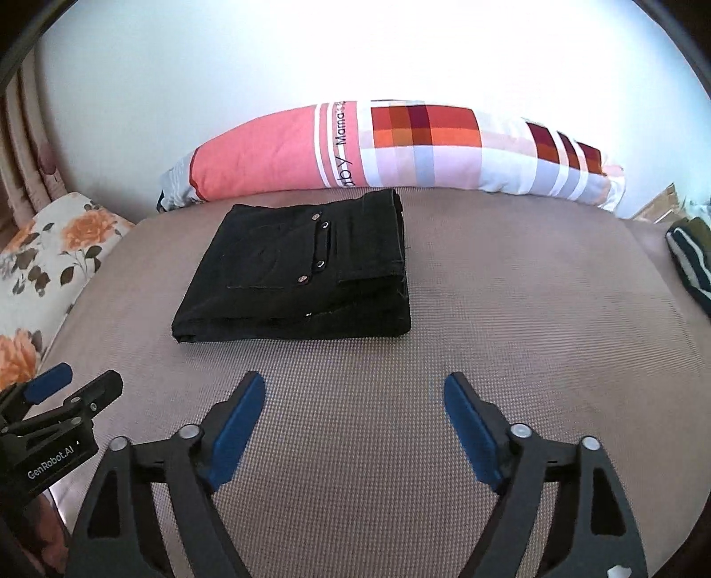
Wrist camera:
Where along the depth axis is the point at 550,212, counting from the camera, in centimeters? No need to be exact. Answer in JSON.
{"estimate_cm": 37}

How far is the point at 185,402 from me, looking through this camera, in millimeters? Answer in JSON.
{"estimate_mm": 221}

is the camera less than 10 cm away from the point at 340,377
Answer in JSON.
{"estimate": false}

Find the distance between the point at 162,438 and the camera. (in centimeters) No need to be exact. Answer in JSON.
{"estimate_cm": 19}

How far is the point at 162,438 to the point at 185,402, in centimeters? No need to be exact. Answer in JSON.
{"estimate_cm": 5}

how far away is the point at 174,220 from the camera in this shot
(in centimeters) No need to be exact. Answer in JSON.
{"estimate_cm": 49}

